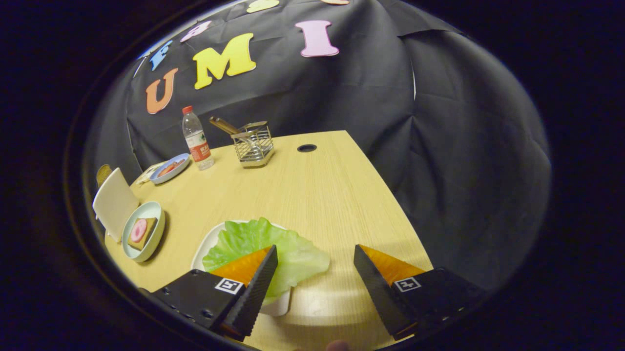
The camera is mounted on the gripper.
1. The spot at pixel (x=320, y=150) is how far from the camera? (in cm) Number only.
43.3
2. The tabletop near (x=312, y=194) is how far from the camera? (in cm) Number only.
26.9
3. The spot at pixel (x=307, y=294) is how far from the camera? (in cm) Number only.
11.3
